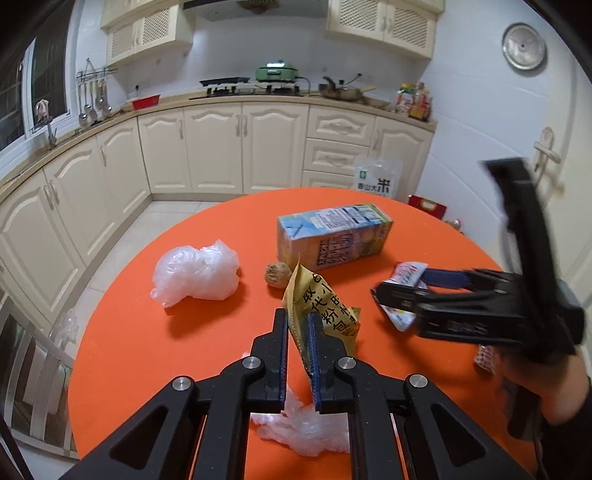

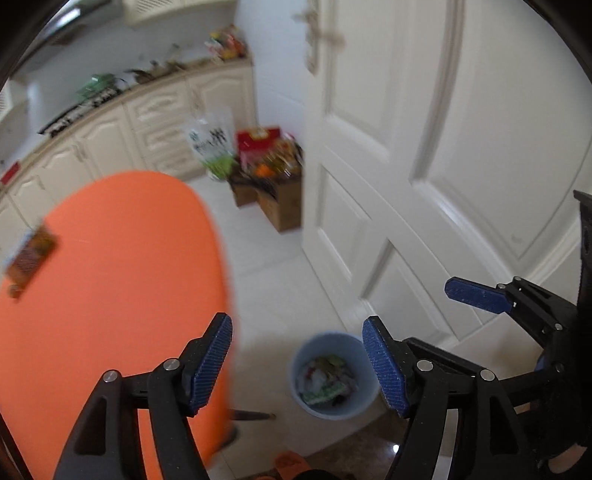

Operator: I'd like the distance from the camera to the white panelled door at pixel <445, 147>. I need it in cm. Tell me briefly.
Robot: Close to 24.6 cm.
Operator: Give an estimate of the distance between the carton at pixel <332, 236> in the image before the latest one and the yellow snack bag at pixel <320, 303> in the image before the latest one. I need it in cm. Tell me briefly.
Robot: ~10.9 cm
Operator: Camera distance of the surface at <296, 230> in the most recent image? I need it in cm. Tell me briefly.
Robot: Around 123.1 cm.
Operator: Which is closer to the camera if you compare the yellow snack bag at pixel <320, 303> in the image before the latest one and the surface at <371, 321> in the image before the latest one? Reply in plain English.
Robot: The yellow snack bag at pixel <320, 303> in the image before the latest one, it seems.
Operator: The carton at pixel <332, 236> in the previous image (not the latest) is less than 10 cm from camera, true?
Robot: no
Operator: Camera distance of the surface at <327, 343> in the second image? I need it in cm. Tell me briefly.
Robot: 69.0 cm.
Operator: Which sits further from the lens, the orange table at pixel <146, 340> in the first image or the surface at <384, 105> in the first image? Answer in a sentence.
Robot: That's the surface at <384, 105> in the first image.
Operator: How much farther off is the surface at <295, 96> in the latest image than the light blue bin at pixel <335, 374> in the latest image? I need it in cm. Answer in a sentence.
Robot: The gap is 21.1 cm.
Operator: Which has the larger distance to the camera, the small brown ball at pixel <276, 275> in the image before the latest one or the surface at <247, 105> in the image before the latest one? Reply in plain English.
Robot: The surface at <247, 105> in the image before the latest one, by depth.
